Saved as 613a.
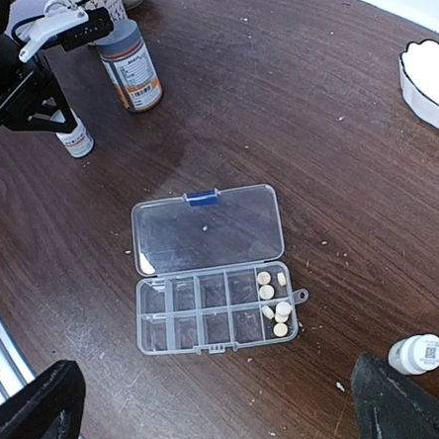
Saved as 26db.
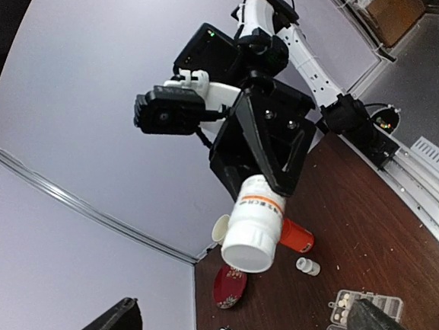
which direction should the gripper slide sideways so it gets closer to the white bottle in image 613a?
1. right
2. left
1.
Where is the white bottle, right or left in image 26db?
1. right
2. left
1.
